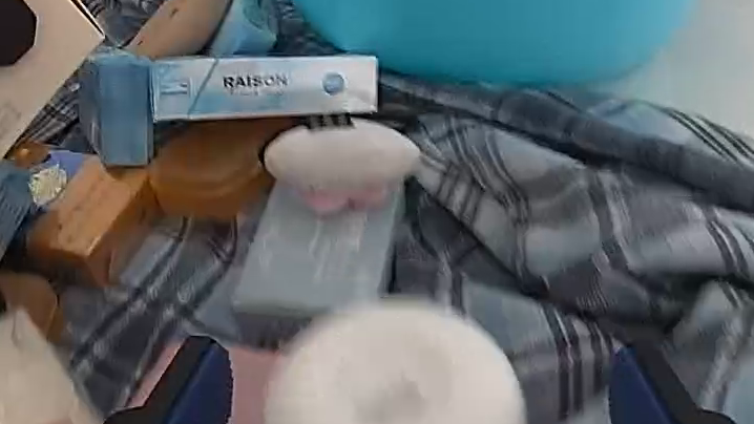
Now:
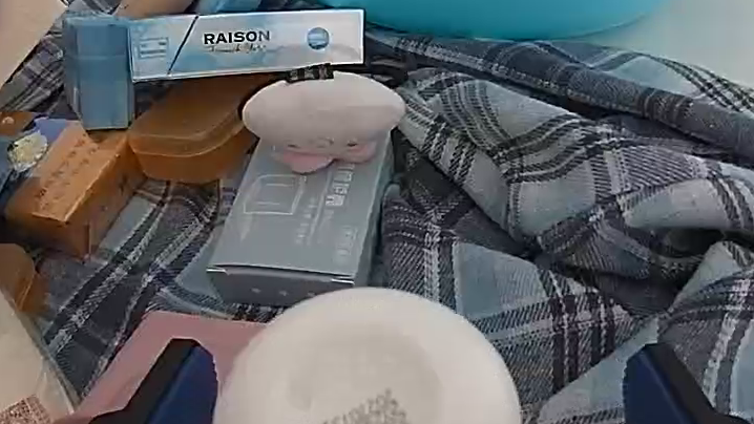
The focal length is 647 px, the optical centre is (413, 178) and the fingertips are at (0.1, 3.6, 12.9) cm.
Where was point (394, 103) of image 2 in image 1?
[408, 150]
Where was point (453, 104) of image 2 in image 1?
[463, 150]
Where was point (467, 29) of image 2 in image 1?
[474, 75]
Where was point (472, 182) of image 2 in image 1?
[481, 225]
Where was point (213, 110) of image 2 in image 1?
[232, 151]
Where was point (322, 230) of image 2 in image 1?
[339, 270]
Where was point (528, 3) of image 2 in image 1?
[531, 48]
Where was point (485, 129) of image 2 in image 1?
[494, 175]
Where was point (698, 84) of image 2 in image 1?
[695, 131]
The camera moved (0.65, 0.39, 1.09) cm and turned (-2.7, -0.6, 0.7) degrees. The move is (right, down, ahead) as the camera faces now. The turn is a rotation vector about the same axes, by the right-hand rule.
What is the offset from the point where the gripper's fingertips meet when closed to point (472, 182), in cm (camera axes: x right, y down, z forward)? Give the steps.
Match in image 1: (481, 225)
Lens distortion: small
Without the rotation = (481, 225) rotated by (2.7, 0.6, -0.7) degrees = (488, 194)
Disparity in x = 488 - 472 = 16 px
Pixels from centre = 488 - 413 = 75 px
Depth = (focal length * move right - pixels from centre * move ahead) / disparity = (647 * 0.65 - 75 * 1.09) / 16 = (420.55 - 81.75) / 16 = 338.8 / 16 = 21.2 cm
Right of the camera = (x - centre x) * depth / focal length = (472 - 413) * 21.2 / 647 = 1.9 cm
Down from the camera = (y - centre y) * depth / focal length = (182 - 178) * 21.2 / 647 = 0.1 cm
Offset = (right, down, depth) - fingertips = (1.9, 0.1, 21.2) - (0.1, 3.6, 12.9) = (1.8, -3.5, 8.3) cm
Between the fingers? no
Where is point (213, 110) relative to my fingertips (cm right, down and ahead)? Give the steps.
Match in image 1: (232, 151)
Lens distortion: too large to triangulate
Depth ≈ 22.3 cm
Right of the camera ≈ -7.2 cm
Down from the camera ≈ -2.4 cm
Offset = (right, down, depth) - fingertips = (-7.2, -2.4, 22.3) - (0.1, 3.6, 12.9) = (-7.3, -6.0, 9.4) cm
Between the fingers? no
